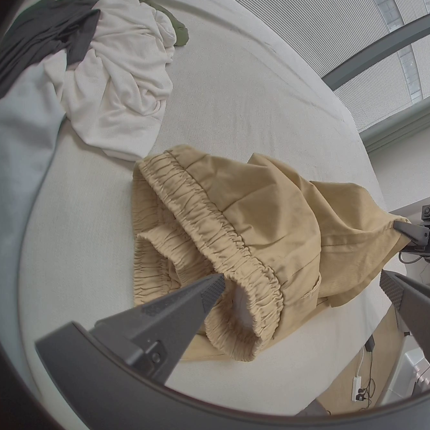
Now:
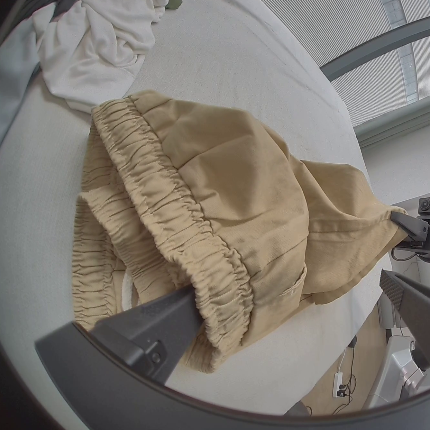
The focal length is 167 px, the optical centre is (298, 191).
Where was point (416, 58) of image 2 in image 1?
[416, 55]
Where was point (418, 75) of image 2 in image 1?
[419, 75]
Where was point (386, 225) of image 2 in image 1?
[389, 233]
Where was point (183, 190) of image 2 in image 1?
[228, 227]
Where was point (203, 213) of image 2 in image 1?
[243, 242]
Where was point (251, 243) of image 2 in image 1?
[279, 261]
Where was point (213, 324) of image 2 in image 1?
[258, 319]
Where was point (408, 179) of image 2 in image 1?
[419, 180]
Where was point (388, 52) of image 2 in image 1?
[387, 56]
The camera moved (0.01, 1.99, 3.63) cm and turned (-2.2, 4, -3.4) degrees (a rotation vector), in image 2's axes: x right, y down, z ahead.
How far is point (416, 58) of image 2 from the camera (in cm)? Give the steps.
In image 1: (416, 55)
Lens distortion: too large to triangulate
Estimated depth ≈ 97.5 cm
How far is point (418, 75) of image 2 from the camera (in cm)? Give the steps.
In image 1: (419, 75)
Lens distortion: too large to triangulate
Estimated depth ≈ 113.2 cm
